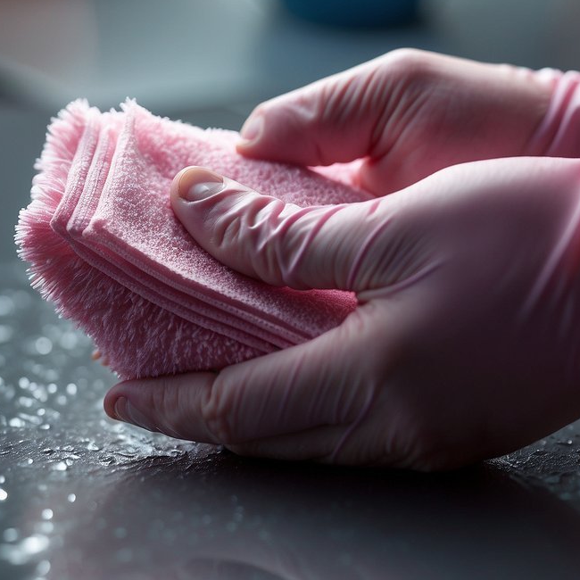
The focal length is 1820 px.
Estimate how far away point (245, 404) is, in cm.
59.3
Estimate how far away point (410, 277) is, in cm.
59.4
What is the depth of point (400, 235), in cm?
59.5
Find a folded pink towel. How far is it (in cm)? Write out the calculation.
Location: (153, 253)
Endpoints: (38, 162), (302, 341)
Size in pixels = √((302 - 38)² + (341 - 162)²) = 319 px
True size ≈ 10.5 cm
Distance = focal length × true size / size in pixels = 1820 × 10.5 / 319 = 59.9 cm
